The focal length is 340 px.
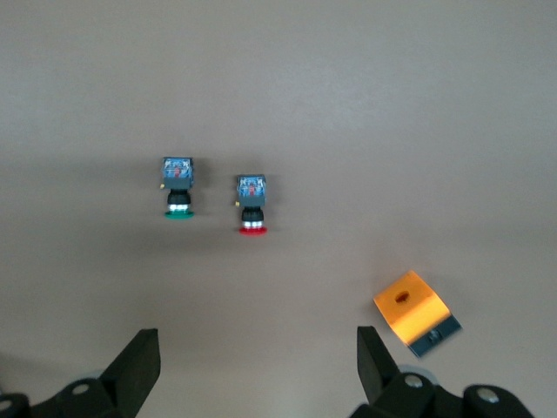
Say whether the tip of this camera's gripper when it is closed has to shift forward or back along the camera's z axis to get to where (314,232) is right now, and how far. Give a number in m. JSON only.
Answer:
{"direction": "forward", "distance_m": 0.311}

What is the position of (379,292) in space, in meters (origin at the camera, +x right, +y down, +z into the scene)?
(0.146, 0.122, 0.500)

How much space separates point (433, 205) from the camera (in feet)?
1.546

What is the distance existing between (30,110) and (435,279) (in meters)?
0.598

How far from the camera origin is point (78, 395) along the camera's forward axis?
3.91 inches

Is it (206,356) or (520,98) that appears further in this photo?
(206,356)

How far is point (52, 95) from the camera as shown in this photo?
0.419 m

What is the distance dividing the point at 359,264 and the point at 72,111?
1.426ft

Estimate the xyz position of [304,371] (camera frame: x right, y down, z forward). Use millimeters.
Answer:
(37, 254, 529)

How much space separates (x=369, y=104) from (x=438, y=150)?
11.4 centimetres

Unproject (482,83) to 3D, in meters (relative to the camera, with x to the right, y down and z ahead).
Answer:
(0.263, -0.165, 0.434)

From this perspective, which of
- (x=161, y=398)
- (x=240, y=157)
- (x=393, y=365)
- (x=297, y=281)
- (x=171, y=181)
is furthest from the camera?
(x=161, y=398)

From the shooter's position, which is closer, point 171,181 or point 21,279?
point 171,181

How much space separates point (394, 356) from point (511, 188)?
0.998 ft

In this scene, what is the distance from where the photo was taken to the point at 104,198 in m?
0.453

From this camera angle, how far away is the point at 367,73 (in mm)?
427

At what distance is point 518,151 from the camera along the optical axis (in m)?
0.457

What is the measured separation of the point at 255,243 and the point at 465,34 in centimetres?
38.2

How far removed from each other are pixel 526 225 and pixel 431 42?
0.966 ft

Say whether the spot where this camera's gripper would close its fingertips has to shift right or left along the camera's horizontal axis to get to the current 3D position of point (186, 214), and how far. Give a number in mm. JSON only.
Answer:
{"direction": "left", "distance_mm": 111}

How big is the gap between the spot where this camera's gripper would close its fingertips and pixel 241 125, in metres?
0.324

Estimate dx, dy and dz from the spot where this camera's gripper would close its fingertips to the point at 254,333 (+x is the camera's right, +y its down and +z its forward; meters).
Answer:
(-0.029, 0.128, 0.346)

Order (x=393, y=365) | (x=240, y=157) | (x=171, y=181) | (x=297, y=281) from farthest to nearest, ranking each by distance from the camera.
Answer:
(x=297, y=281) > (x=240, y=157) > (x=171, y=181) > (x=393, y=365)

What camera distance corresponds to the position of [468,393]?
0.315 feet

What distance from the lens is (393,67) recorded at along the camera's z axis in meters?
0.425

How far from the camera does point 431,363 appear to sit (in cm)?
53.3
